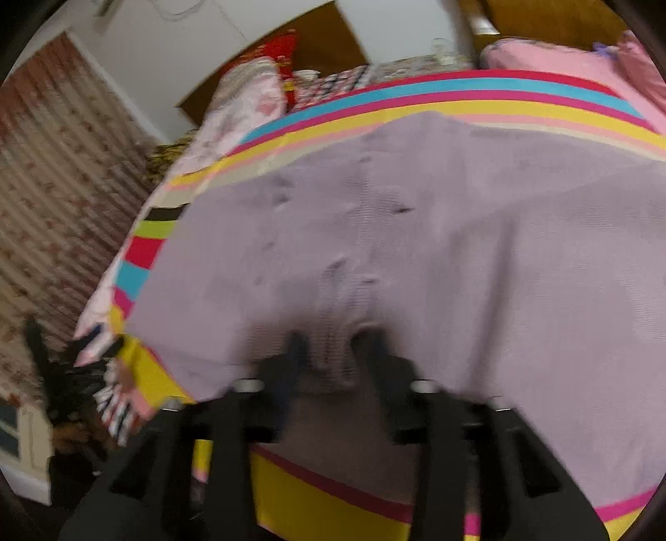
The estimated depth of the pants located at (x=416, y=232) from the camera is 15.2 centimeters.
The distance separating the spot at pixel (x=385, y=442) and the pants located at (x=416, y=232) is roughly 11.9 centimeters.
Of the spot at pixel (x=385, y=442) and the spot at pixel (x=366, y=298), the more remote from the camera is the spot at pixel (x=366, y=298).
Measured from the camera, the spot at pixel (x=549, y=351) is 8.1 centimeters away.
Going straight from the spot at pixel (x=130, y=283) to the spot at pixel (x=520, y=185) covers 61.5 centimeters.
The distance between the lens and the spot at pixel (x=520, y=185) is 12.8 centimeters.
Of the spot at pixel (x=150, y=359) and the spot at pixel (x=130, y=283), the more remote from the camera is the spot at pixel (x=130, y=283).
The vector from the spot at pixel (x=549, y=351) to the spot at pixel (x=150, y=359) has a length of 36.7 centimeters.
